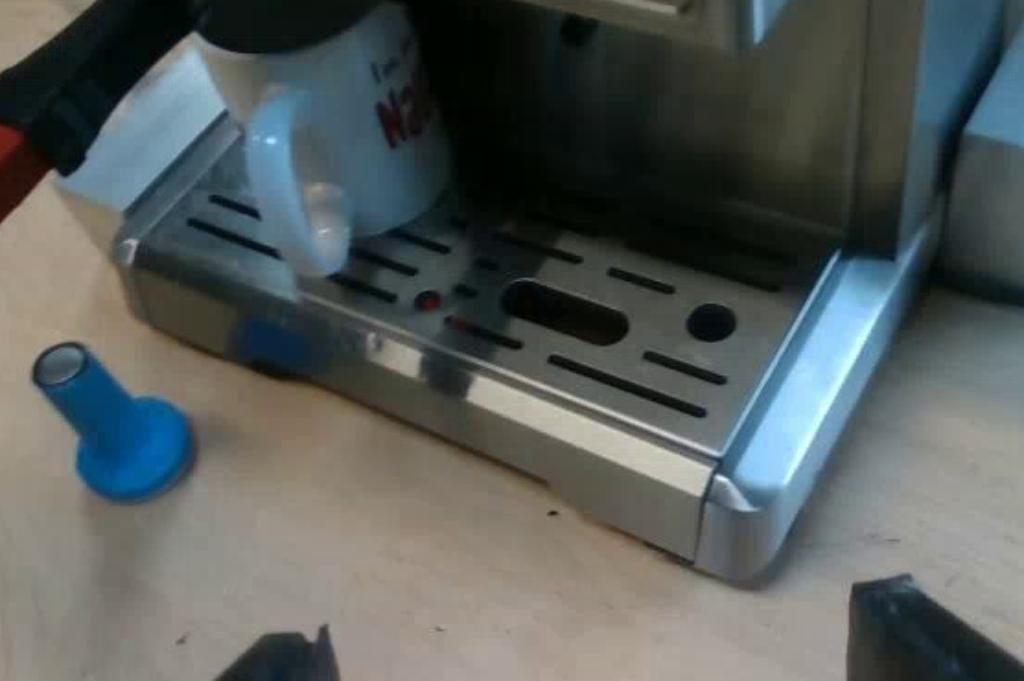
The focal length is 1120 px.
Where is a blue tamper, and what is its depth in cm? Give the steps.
Pixel: (115, 427)
Edges: (33, 382), (179, 479)
Apparent size = √((179 − 33)² + (479 − 382)²) = 175 px
Real size ≈ 7.2 cm
Depth = focal length × real size ÷ apparent size = 1120 × 7.2 ÷ 175 = 46.1 cm
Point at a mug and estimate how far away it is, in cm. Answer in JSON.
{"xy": [336, 124], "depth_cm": 42.7}
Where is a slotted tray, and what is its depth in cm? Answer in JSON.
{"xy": [566, 372], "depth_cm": 42.1}
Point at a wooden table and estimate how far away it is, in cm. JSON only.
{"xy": [511, 621], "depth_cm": 43.2}
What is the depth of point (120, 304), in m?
0.558
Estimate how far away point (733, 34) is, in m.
0.243
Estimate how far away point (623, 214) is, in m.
0.460
